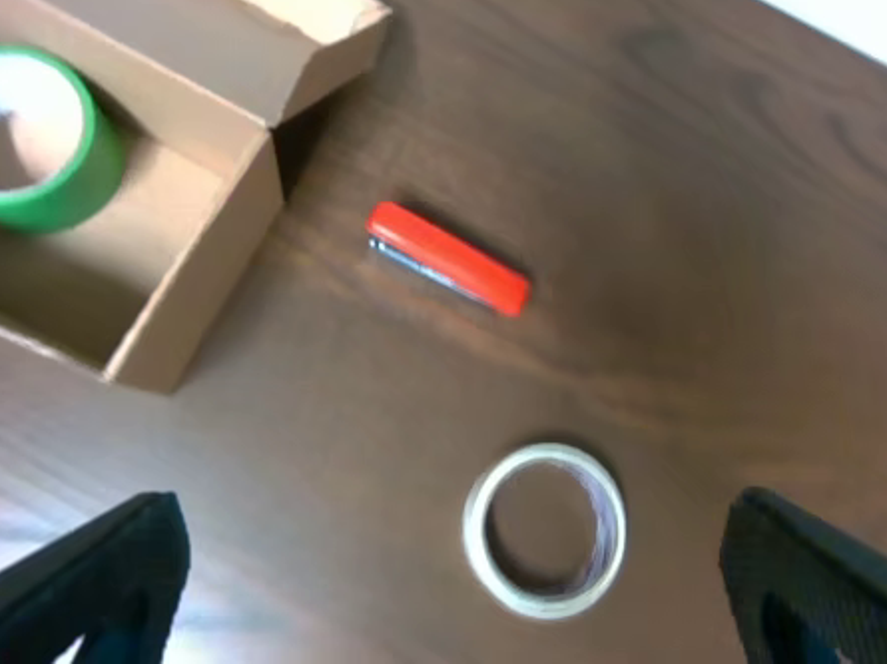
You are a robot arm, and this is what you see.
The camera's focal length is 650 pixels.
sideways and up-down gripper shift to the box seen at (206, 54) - Left by 12.3 centimetres; up by 5.0 centimetres.
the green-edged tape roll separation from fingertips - 39.7 centimetres.
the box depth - 31.8 centimetres.
